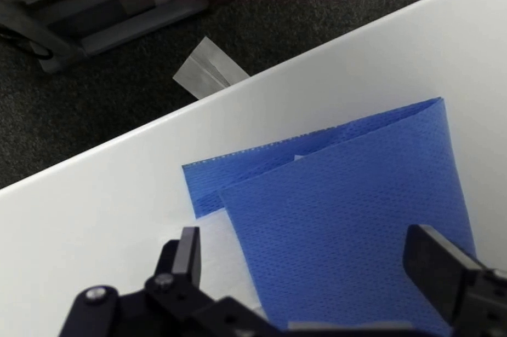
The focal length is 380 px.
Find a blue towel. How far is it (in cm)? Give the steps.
Pixel: (323, 209)
Opposite edges: (249, 268), (466, 209)
Size in pixels = √((466 − 249)² + (268 − 209)²) = 225 px
Real size ≈ 15.1 cm
Depth = focal length × real size ÷ size in pixels = 380 × 15.1 ÷ 225 = 25.5 cm
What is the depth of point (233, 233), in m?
0.258
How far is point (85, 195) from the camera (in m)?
0.257
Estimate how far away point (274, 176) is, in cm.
24.0
